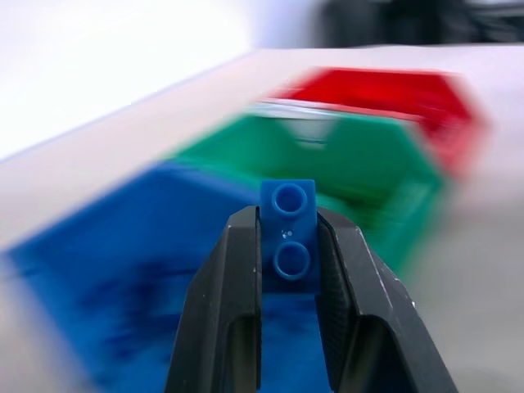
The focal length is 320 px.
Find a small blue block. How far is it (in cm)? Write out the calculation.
Position in the image: (288, 201)
Edges: (286, 180), (291, 291)
Apparent size = sqrt((291 - 286)**2 + (291 - 180)**2) = 111 px
Actual size ~ 2.9 cm
Depth = focal length * actual size / apparent size = 320 * 2.9 / 111 = 8.4 cm
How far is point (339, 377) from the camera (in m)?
0.07
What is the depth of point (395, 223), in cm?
20.1
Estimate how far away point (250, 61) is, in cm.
83.2
